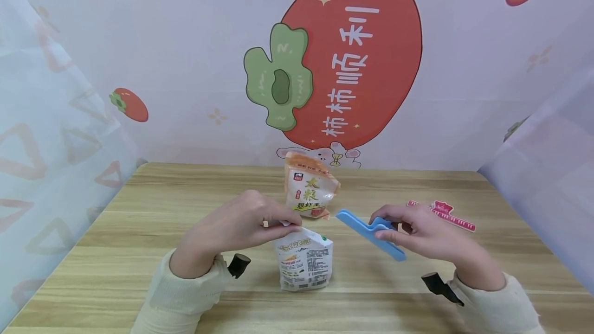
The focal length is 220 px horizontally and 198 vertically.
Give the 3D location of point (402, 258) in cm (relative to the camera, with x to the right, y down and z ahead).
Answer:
(17.5, 16.9, 36.0)

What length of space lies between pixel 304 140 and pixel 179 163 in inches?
14.70

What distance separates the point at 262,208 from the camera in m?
0.239

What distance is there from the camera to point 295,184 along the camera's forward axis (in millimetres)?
456

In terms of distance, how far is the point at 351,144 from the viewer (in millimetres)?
571

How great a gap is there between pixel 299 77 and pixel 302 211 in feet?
1.022

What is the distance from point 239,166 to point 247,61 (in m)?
0.316

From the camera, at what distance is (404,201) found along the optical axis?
552 mm

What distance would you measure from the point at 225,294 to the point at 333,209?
304 mm

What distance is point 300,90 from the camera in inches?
17.73

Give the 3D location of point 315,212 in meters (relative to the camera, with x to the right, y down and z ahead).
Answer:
(0.040, 0.112, 0.484)

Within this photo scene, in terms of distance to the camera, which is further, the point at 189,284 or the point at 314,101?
the point at 314,101

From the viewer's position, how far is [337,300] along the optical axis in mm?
368

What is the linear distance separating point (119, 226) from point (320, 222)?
1.471 ft

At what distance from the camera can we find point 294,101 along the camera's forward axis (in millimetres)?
469

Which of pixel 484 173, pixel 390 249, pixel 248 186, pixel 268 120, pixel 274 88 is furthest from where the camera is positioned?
pixel 484 173

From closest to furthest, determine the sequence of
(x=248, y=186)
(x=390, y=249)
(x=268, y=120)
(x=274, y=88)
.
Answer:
(x=390, y=249) < (x=274, y=88) < (x=268, y=120) < (x=248, y=186)

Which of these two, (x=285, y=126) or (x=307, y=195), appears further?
(x=285, y=126)

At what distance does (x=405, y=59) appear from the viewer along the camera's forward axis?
396 mm

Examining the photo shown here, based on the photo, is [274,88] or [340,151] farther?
[340,151]

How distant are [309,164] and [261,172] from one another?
0.735 ft

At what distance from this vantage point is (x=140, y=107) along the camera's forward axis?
1.540 feet

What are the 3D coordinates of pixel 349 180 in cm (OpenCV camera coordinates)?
(14.6, 4.3, 61.0)
